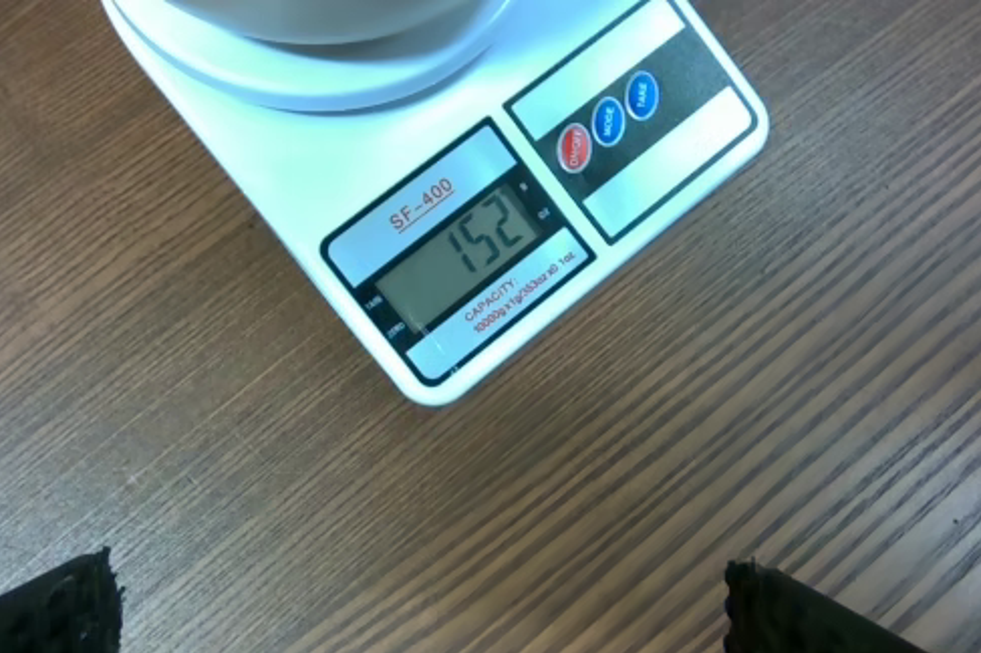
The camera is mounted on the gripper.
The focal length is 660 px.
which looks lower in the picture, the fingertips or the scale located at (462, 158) In the picture, the fingertips appear lower than the scale located at (462, 158).
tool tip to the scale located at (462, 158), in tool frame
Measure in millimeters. It needs 7 millimeters right, 41 millimeters up and 137 millimeters forward.
